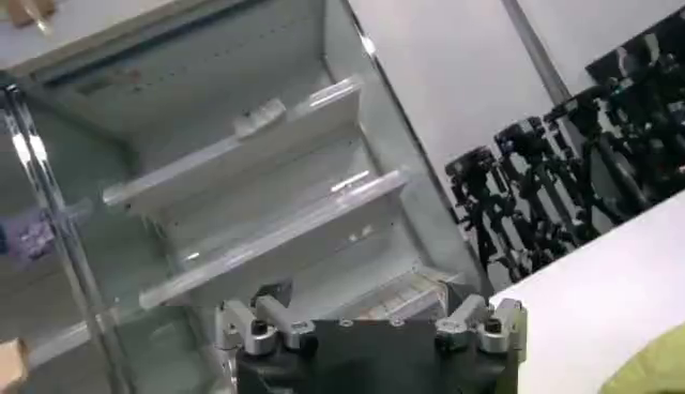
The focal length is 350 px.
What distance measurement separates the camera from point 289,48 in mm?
1461

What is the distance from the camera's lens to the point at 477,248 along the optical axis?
1377 mm

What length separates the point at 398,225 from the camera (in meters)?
1.449

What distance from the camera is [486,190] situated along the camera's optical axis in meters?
1.227

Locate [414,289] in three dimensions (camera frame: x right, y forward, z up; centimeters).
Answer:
(23.8, 118.4, -29.5)

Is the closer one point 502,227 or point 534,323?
point 534,323

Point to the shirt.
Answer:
(654,375)

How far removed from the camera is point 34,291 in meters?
1.330

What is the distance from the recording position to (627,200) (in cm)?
132.8

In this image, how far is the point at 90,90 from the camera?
1.187 m

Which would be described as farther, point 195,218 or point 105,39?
point 195,218

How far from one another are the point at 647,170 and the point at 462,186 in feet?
2.182

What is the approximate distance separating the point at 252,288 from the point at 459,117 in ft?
4.147

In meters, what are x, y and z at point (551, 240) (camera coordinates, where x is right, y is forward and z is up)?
(0.706, 1.191, -0.132)

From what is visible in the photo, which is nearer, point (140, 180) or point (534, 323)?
point (534, 323)

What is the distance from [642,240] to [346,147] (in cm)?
111.7

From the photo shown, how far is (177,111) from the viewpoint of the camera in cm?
147.9

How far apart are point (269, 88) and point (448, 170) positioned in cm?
84.9
